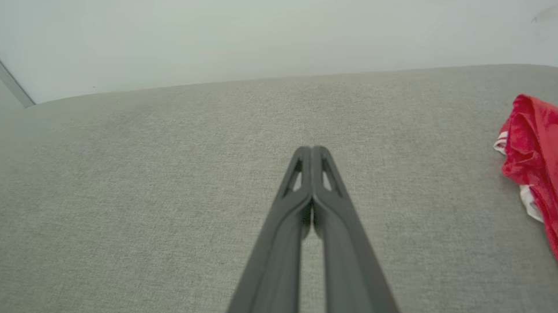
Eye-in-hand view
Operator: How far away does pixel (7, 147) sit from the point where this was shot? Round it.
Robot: The depth is 48 cm.
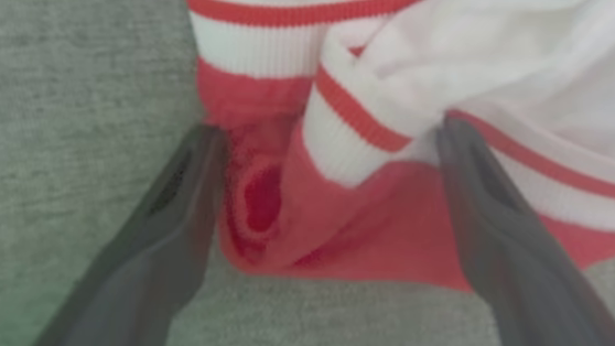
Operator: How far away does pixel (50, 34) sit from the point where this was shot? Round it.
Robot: The depth is 9 cm.
